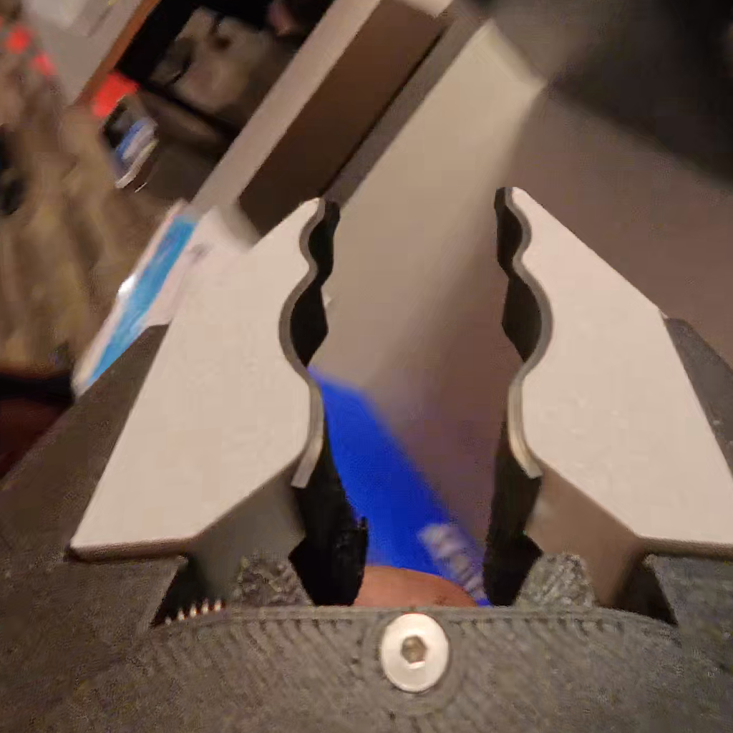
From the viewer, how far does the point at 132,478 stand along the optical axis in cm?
7.6

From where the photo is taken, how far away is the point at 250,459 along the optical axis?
0.077 m

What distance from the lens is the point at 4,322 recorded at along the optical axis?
3.122 meters

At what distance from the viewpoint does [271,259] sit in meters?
0.108

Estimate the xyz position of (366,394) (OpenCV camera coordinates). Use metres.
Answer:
(0.003, 0.014, 0.408)

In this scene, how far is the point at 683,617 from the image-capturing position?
5.9 centimetres

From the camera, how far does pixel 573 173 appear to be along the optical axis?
33.3cm

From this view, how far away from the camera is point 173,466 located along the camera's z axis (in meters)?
0.077

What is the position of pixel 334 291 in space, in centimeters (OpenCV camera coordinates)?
(-2.2, -6.2, 44.5)

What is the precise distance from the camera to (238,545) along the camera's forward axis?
0.235 feet

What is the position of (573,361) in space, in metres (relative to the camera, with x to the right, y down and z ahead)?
(0.031, -0.001, 0.085)

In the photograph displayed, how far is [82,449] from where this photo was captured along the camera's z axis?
79 mm
